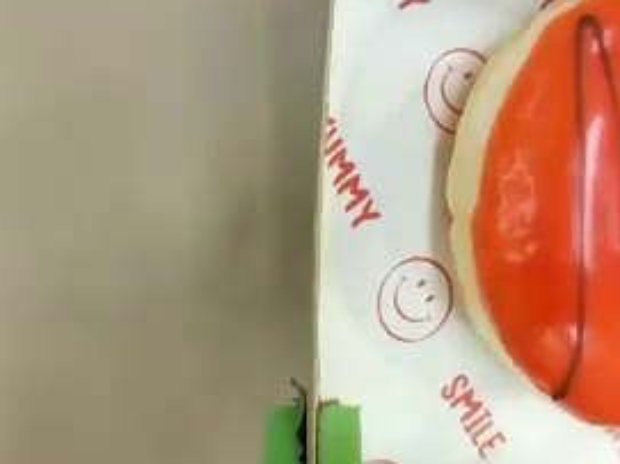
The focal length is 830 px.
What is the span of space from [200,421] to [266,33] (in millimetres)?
157

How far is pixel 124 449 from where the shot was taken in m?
0.319

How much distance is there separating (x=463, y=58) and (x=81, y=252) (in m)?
0.194

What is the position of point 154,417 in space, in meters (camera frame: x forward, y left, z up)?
(0.320, 0.062, -0.074)

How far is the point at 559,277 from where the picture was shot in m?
0.143

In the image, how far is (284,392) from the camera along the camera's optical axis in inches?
12.95

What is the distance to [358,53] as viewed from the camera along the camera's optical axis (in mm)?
161

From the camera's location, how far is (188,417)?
0.323 metres

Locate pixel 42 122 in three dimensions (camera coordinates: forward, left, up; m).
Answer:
(0.306, 0.103, 0.042)

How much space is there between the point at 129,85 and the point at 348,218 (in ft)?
0.568

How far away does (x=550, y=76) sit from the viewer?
0.141 metres

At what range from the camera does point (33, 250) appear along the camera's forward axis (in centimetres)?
30.8

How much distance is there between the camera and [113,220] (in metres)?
0.313

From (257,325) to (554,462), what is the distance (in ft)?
0.541

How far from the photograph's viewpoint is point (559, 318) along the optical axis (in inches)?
5.67

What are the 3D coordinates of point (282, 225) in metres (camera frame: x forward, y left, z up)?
(0.325, 0.011, 0.003)
